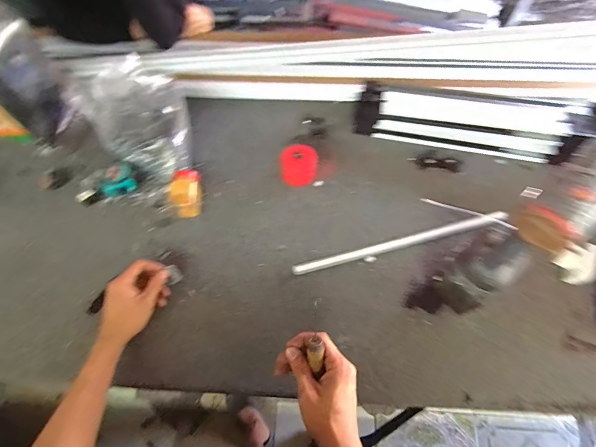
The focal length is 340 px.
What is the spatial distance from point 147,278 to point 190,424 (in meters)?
1.309

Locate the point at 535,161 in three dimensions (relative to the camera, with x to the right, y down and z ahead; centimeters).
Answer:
(47.1, -12.3, 66.6)

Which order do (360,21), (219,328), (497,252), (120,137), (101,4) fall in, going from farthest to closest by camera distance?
(360,21)
(101,4)
(120,137)
(219,328)
(497,252)

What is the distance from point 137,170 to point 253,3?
1.254 metres

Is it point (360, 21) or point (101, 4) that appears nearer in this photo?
point (101, 4)

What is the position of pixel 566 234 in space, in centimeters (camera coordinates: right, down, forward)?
(25.0, 1.1, 31.2)

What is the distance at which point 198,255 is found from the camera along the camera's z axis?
24.83 inches

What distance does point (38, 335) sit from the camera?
575 mm

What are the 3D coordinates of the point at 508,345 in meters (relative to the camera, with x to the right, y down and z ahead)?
(0.334, 0.193, 0.532)

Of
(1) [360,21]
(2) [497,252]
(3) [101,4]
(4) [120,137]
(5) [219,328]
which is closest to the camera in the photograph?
(2) [497,252]

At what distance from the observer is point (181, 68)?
72.5 centimetres

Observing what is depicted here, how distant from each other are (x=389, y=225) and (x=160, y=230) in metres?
0.440

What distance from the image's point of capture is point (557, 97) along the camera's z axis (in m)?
0.782

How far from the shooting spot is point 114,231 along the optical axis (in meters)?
0.664

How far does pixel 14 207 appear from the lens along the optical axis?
71.4 cm

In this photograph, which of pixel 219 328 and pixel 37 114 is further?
pixel 37 114

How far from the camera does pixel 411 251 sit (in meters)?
0.608

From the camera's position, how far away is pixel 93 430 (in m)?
0.458

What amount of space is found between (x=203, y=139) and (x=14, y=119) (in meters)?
0.377

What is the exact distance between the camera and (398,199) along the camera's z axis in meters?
0.635

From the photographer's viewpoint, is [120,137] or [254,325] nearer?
[254,325]

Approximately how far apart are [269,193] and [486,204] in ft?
1.409

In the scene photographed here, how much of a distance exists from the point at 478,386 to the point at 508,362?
0.214 feet
